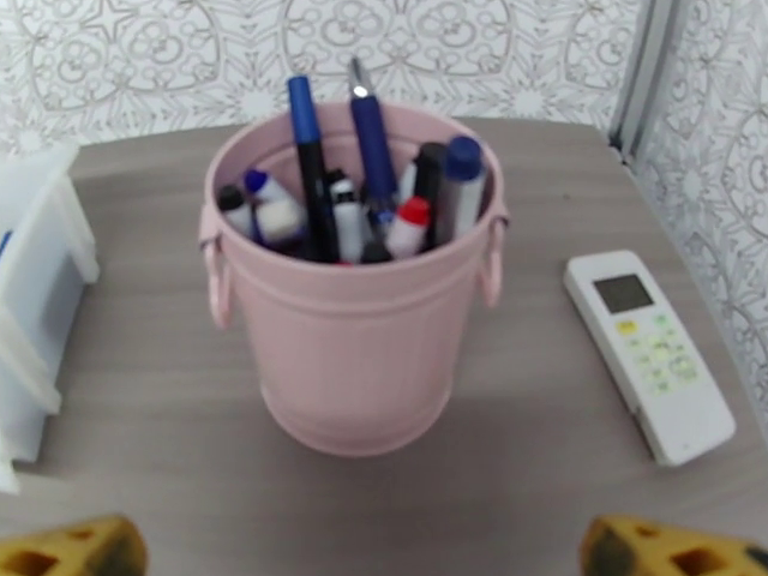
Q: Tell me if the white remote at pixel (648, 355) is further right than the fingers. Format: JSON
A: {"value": true}
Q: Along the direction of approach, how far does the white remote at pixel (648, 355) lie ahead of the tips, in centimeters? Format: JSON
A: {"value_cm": 12.9}
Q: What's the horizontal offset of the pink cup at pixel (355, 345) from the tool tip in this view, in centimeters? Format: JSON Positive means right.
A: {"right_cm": -0.6}
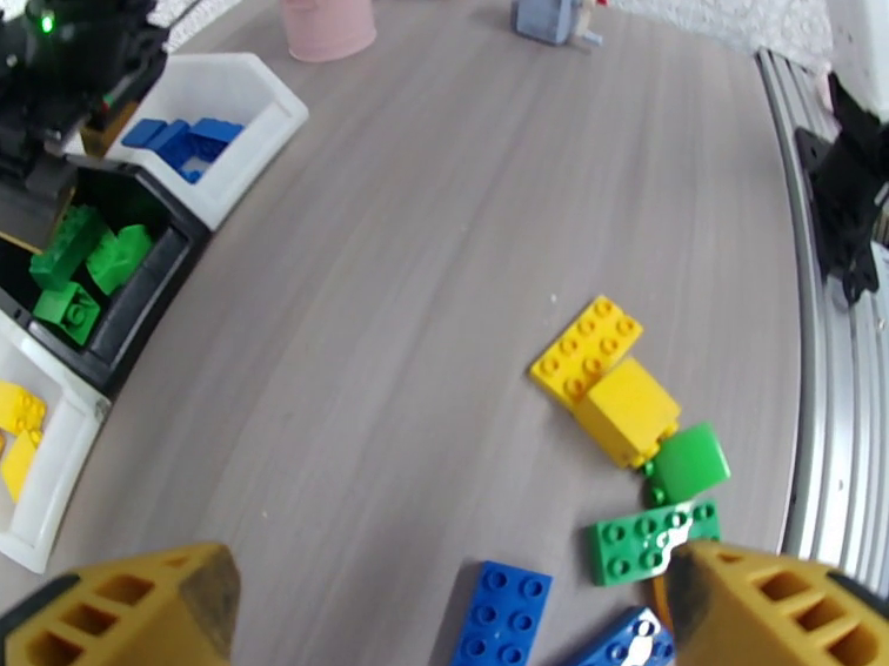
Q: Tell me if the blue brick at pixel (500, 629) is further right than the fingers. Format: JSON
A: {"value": true}
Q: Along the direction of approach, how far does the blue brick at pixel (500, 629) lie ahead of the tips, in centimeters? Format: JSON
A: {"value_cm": 4.7}
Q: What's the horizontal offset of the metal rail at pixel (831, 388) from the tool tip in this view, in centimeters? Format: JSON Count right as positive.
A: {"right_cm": 25.8}
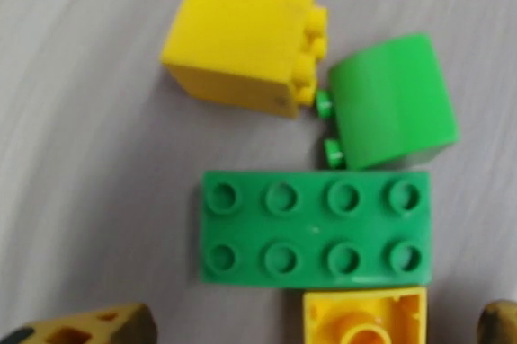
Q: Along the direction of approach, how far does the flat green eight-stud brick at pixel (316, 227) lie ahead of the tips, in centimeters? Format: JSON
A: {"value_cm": 1.8}
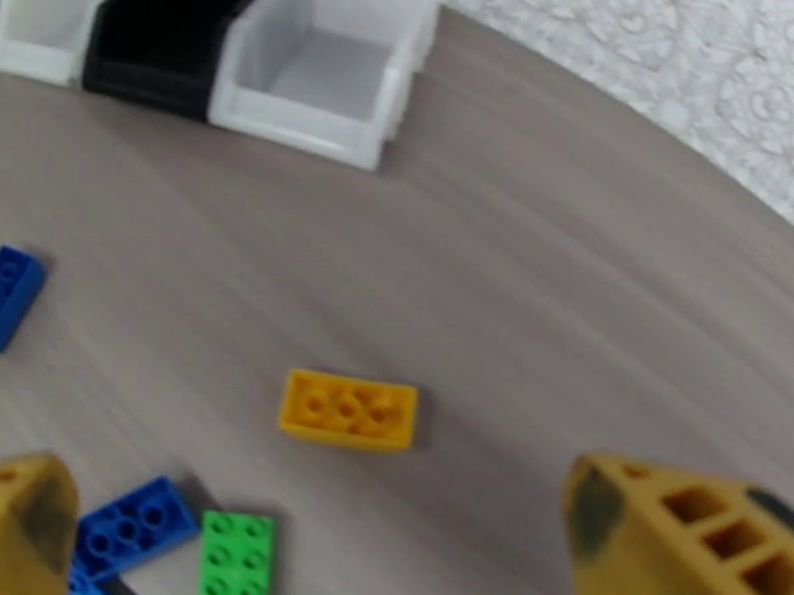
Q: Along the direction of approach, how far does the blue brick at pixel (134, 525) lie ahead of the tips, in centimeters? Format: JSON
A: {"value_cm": 7.6}
